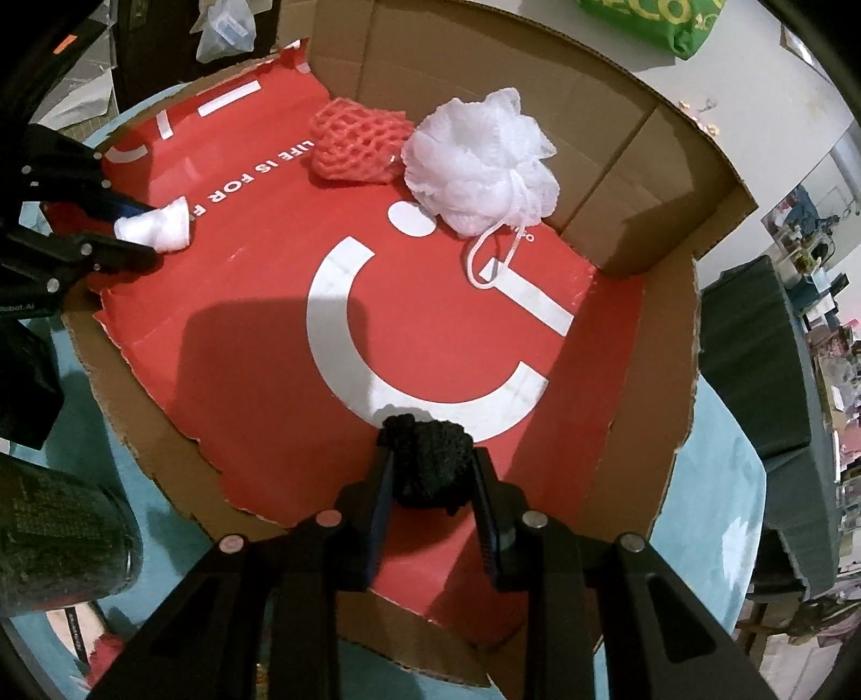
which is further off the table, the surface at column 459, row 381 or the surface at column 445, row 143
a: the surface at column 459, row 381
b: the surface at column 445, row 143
b
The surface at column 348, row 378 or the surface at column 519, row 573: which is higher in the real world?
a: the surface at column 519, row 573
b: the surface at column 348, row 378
a
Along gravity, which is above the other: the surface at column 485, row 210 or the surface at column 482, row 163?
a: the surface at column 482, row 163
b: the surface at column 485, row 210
a
